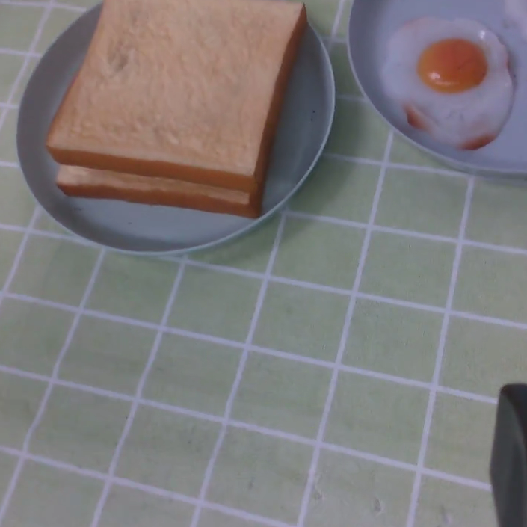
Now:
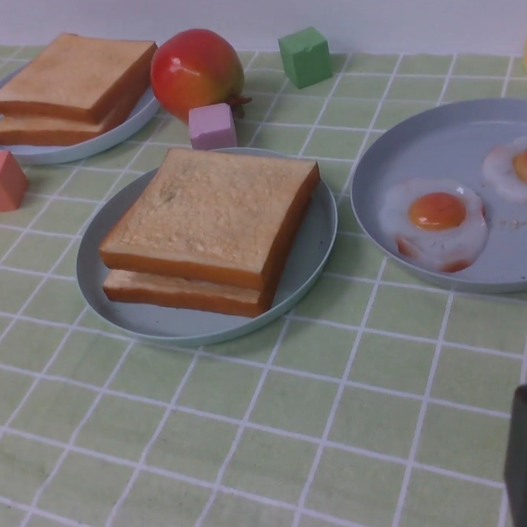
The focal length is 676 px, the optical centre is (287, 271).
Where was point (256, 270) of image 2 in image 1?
[248, 171]
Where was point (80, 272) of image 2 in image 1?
[23, 158]
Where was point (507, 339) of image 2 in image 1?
out of view
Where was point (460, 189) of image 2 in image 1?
[480, 33]
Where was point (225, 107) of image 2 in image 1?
out of view
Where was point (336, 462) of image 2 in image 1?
[353, 389]
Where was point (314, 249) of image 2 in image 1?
[306, 120]
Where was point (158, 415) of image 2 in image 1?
[149, 340]
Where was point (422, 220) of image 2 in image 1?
[434, 78]
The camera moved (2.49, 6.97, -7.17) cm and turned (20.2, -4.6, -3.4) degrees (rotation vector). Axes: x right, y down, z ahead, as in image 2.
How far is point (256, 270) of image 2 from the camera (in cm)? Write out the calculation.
In image 1: (248, 171)
Lens distortion: small
Corrected for the turn = (248, 171) rotated by (-20.2, 4.6, 3.4) degrees = (302, 411)
Disparity in y = 411 - 270 = 141 px
Pixels from centre = 411 - 271 = 140 px
Depth = (focal length * move down - pixels from centre * move ahead) / disparity = (676 * 6.97 - 140 * (-7.17)) / 141 = (4711.72 - (-1003.8)) / 141 = 5715.52 / 141 = 40.5 cm
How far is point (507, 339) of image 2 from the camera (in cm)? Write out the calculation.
In image 1: out of view, so can't triangulate
Depth ~ 39.4 cm
